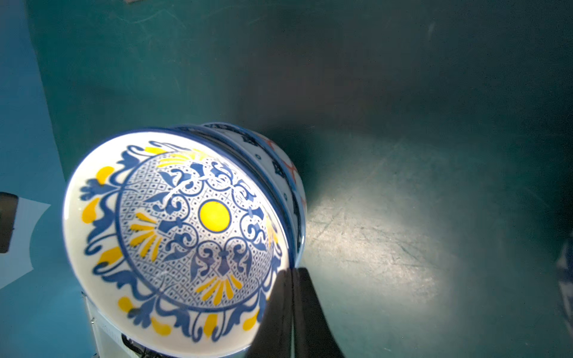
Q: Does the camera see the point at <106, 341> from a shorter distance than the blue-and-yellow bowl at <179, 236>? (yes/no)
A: no
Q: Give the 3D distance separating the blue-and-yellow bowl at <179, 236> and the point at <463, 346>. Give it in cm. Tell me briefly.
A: That's roughly 22.2 cm.
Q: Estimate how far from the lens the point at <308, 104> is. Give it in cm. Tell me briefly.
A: The depth is 15.7 cm.
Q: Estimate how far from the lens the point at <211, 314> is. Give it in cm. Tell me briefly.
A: About 12.6 cm.
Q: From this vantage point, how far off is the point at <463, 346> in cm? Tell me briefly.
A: The camera is 14.8 cm from the point at <463, 346>.
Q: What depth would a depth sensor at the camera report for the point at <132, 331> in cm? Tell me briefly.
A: Looks like 11.5 cm.
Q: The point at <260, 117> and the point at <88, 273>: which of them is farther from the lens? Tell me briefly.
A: The farther one is the point at <260, 117>.
